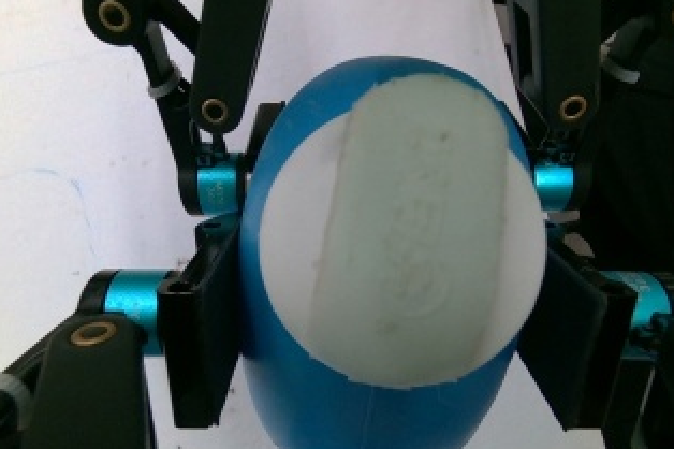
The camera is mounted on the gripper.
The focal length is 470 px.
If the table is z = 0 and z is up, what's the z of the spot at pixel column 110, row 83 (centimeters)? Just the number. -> 0.0
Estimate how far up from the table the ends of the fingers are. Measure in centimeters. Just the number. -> 19.3
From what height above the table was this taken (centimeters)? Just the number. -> 30.7
